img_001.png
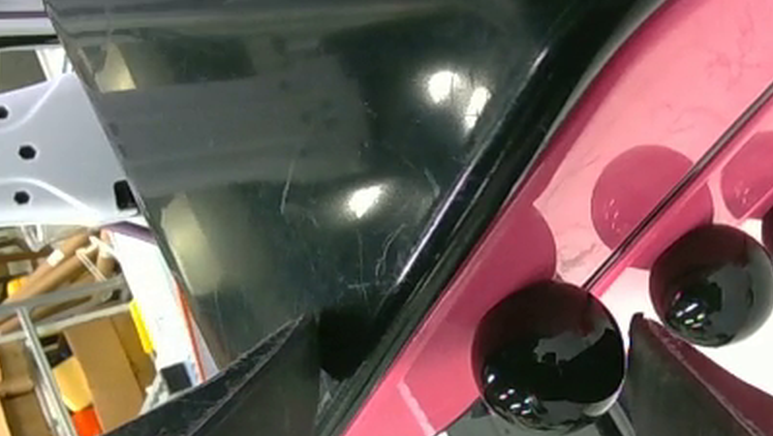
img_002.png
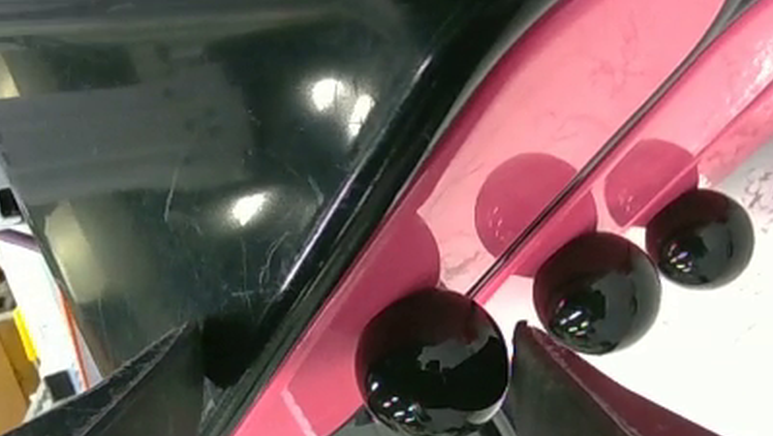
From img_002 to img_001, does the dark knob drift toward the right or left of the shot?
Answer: right
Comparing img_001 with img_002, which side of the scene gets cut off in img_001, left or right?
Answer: right
